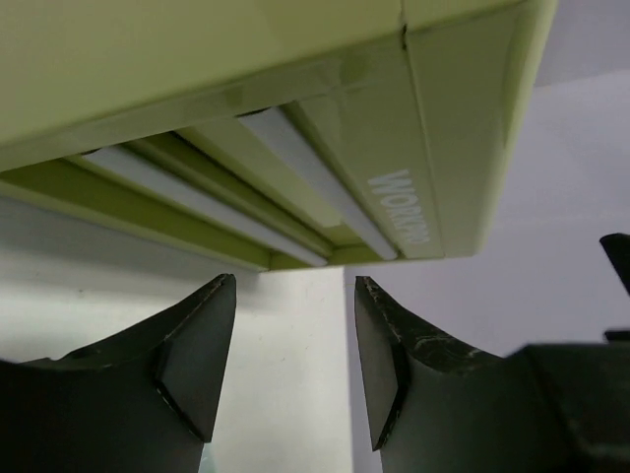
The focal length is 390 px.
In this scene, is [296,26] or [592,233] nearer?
[296,26]

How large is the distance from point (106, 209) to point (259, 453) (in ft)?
0.872

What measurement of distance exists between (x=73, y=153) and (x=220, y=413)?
0.785 feet

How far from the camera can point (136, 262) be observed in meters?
0.236

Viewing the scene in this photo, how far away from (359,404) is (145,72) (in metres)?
0.658

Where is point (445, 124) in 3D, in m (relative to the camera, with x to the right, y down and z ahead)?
(0.042, -0.035, 0.116)

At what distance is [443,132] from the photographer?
0.121m

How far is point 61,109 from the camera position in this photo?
0.113 m

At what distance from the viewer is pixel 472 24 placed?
78 millimetres

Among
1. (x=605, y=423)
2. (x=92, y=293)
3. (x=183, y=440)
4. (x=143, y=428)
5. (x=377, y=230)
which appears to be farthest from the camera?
(x=377, y=230)

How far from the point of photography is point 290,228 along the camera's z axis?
25.7 centimetres

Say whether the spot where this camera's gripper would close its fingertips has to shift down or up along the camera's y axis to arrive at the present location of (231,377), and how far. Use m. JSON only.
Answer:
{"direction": "down", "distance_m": 0.097}

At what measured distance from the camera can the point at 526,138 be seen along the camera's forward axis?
2.196 feet

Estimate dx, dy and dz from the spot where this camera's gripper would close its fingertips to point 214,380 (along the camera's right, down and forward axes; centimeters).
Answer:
(-2.3, 2.6, -3.3)

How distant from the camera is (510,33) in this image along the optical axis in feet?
0.264

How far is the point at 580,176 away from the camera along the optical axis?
2.058 feet

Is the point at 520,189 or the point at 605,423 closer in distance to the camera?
the point at 605,423

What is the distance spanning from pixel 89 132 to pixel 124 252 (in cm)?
12.6

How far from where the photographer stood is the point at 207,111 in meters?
0.106

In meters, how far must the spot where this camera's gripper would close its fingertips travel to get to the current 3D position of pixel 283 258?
0.214

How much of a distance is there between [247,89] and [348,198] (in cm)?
9.4

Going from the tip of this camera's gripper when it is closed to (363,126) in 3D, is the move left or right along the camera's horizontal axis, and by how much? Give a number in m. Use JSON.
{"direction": "right", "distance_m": 0.022}

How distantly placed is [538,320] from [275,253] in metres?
0.481

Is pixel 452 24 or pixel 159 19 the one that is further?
pixel 159 19

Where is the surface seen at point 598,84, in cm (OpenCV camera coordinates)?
(49.0, -26.3, 64.4)

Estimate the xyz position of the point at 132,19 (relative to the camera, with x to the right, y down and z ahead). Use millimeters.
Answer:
(-48, -60, 104)

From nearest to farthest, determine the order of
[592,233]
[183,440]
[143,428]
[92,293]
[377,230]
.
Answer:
1. [143,428]
2. [183,440]
3. [92,293]
4. [377,230]
5. [592,233]
